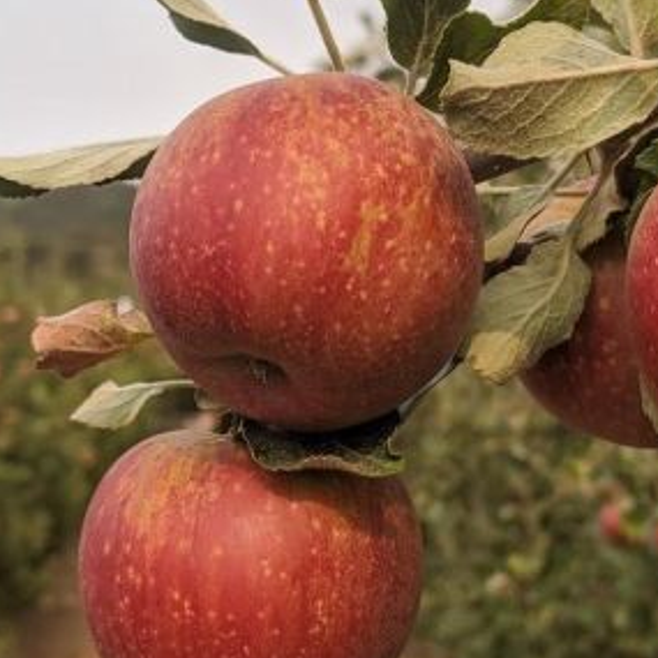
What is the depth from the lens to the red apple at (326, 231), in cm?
25.6
